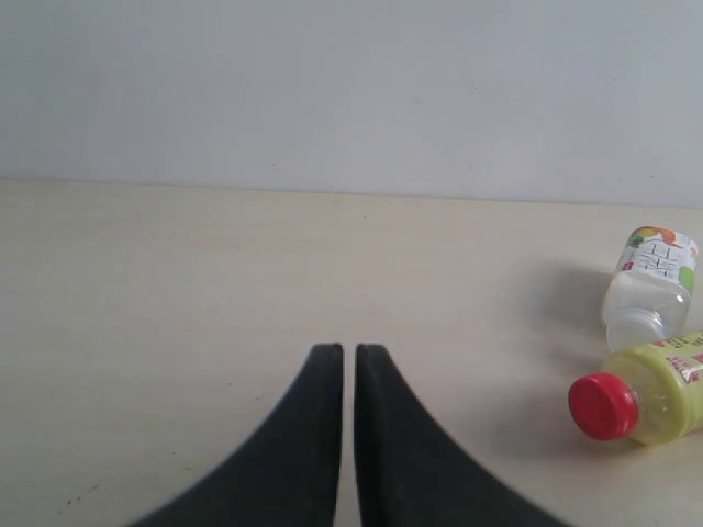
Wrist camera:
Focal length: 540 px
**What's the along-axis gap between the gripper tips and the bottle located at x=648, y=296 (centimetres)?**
~29.3 centimetres

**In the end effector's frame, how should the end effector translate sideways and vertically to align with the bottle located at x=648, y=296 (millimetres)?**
right 238 millimetres and down 125 millimetres

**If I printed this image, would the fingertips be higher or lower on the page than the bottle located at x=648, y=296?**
lower

